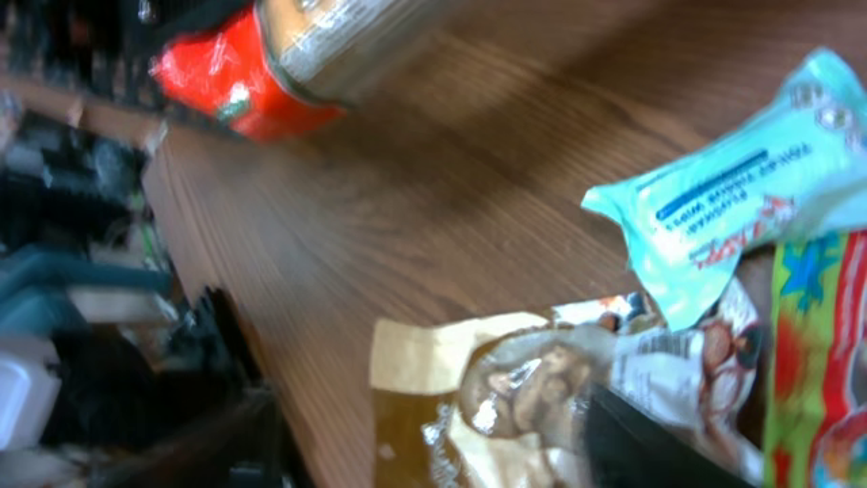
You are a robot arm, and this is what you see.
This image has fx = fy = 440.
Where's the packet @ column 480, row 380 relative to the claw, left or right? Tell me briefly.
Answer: The packet @ column 480, row 380? right.
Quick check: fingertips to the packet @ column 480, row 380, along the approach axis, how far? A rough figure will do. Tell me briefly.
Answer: Around 13 cm forward.
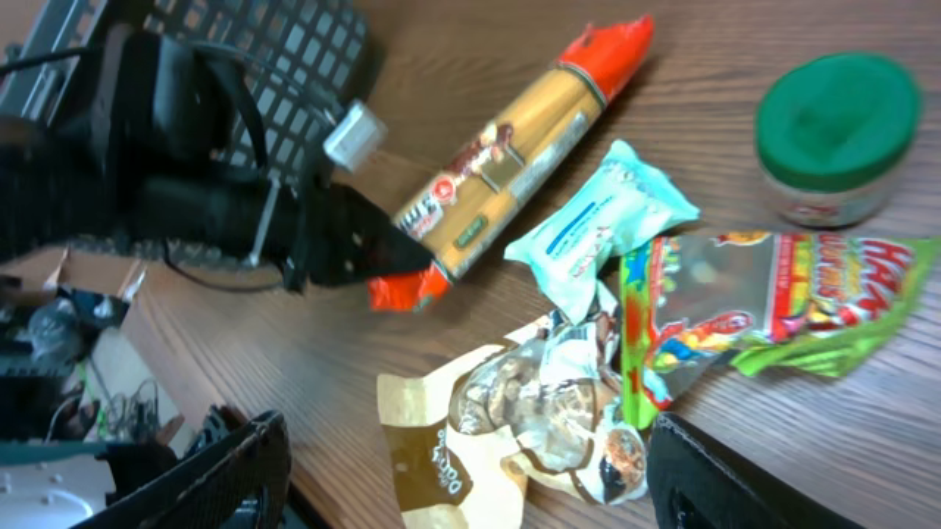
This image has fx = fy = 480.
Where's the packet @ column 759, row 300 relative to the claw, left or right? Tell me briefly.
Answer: The packet @ column 759, row 300? right.
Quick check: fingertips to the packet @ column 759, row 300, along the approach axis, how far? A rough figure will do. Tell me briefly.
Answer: Around 14 cm forward.
